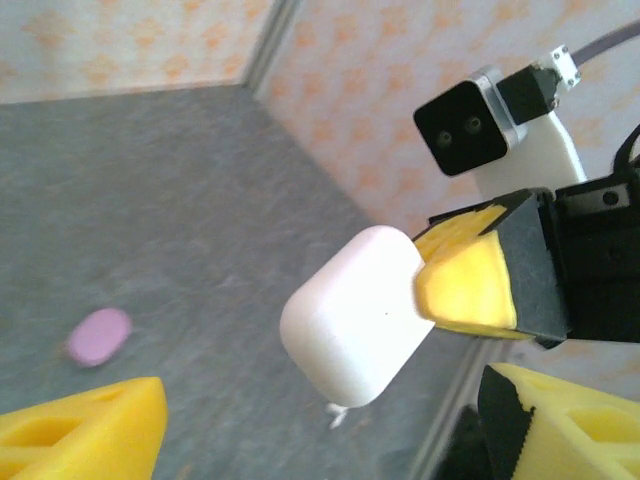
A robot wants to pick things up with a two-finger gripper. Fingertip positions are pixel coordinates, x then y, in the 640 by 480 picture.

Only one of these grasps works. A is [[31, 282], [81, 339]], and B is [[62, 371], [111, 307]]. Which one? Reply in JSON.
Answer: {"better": "B", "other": "finger_hits_object"}

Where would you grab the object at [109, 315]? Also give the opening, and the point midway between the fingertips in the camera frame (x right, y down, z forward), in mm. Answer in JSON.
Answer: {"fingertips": [[72, 324], [124, 358]], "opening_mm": 62, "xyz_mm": [-221, 103, 399]}

